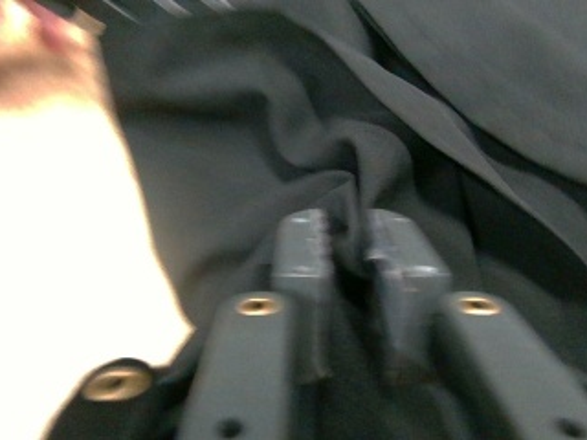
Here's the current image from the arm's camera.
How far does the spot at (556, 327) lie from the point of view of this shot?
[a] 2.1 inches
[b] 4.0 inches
b
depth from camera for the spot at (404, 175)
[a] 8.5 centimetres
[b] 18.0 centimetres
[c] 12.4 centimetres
c
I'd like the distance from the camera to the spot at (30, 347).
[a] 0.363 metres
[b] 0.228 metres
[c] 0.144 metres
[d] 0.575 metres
c
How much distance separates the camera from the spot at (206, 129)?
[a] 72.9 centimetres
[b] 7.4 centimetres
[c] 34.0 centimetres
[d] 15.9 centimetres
d
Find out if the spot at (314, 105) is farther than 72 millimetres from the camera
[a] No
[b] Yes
b
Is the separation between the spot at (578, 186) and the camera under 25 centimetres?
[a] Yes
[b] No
a
